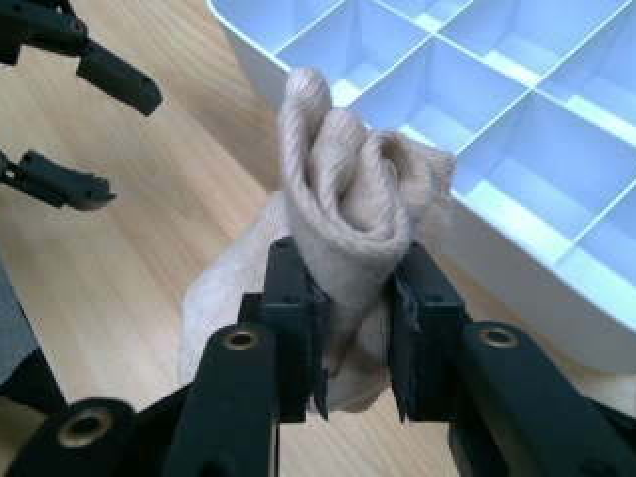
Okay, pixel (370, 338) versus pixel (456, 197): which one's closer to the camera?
pixel (370, 338)
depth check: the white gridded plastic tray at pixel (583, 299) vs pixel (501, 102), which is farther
pixel (501, 102)
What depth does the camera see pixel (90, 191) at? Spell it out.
one hundred eighty-seven millimetres
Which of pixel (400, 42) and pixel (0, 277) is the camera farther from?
pixel (0, 277)
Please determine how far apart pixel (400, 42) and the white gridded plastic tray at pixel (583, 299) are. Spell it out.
one hundred eighty-four millimetres
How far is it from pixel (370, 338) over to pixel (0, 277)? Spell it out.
one thousand three hundred sixty-seven millimetres
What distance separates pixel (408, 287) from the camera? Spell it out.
seventy-eight millimetres
